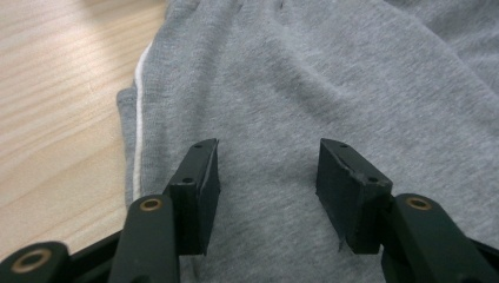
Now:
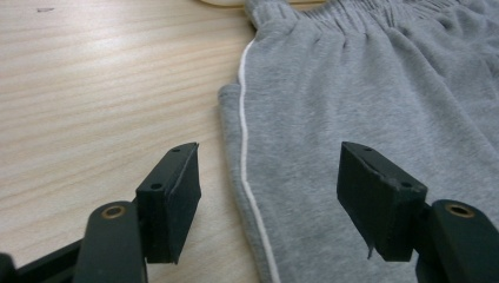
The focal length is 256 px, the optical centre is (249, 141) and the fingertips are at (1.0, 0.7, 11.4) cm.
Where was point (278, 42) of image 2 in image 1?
[182, 20]
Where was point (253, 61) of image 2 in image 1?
[154, 52]
